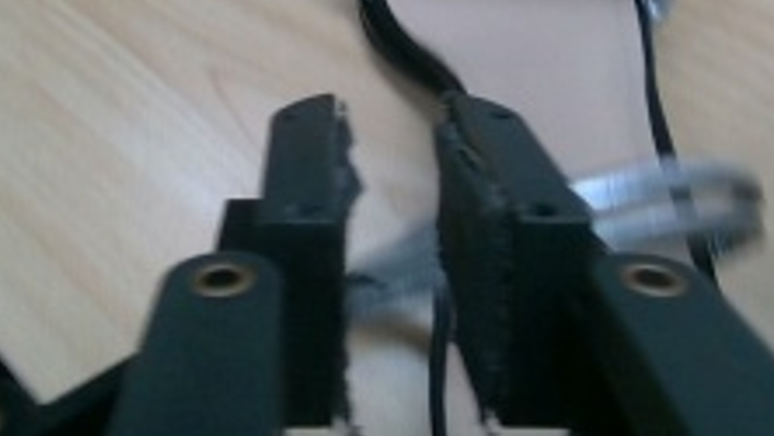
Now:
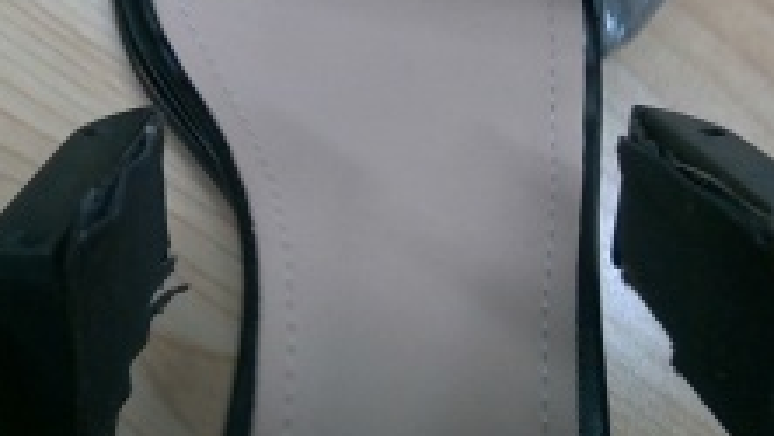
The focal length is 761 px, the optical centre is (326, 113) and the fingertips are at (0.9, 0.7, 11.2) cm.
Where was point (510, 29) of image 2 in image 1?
[594, 9]
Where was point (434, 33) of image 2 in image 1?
[549, 13]
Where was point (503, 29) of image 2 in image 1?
[589, 9]
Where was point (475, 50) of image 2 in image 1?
[574, 19]
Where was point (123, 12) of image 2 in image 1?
[371, 22]
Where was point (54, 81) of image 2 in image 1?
[328, 68]
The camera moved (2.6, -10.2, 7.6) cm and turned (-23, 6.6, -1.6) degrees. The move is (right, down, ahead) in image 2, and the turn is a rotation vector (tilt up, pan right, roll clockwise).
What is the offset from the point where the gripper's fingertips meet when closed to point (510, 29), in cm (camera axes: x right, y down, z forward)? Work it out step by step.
In image 1: (594, 9)
Lens distortion: small
Corrected for the turn = (594, 9) rotated by (23, -6.6, 1.6) degrees = (537, -322)
Shift in y = -322 - 29 = -351 px
Pixels from centre = -322 - 113 = -435 px
Depth = (focal length * move down - pixels from centre * move ahead) / shift = (761 * (-10.2) - (-435) * 7.6) / (-351) = (-7762.2 - (-3306)) / (-351) = -4456.2 / (-351) = 12.7 cm
Right of the camera = (x - centre x) * depth / focal length = (510 - 326) * 12.7 / 761 = 3.1 cm
Down from the camera = (y - centre y) * depth / focal length = (29 - 113) * 12.7 / 761 = -1.4 cm
From the fingertips = (right, down, depth) - fingertips = (3.1, -1.4, 12.7) - (0.9, 0.7, 11.2) = (2.2, -2.1, 1.5) cm
Between the fingers? no
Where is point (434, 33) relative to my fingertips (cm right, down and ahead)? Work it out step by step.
In image 1: (549, 13)
Lens distortion: small
Corrected for the turn = (549, 13) rotated by (23, -6.6, 1.6) degrees = (488, -320)
Shift in y = -320 - 33 = -353 px
Pixels from centre = -320 - 113 = -433 px
Depth = (focal length * move down - pixels from centre * move ahead) / shift = (761 * (-10.2) - (-433) * 7.6) / (-353) = (-7762.2 - (-3290.8)) / (-353) = -4471.4 / (-353) = 12.7 cm
Right of the camera = (x - centre x) * depth / focal length = (434 - 326) * 12.7 / 761 = 1.8 cm
Down from the camera = (y - centre y) * depth / focal length = (33 - 113) * 12.7 / 761 = -1.3 cm
From the fingertips = (right, down, depth) - fingertips = (1.8, -1.3, 12.7) - (0.9, 0.7, 11.2) = (0.9, -2.0, 1.5) cm
Between the fingers? no
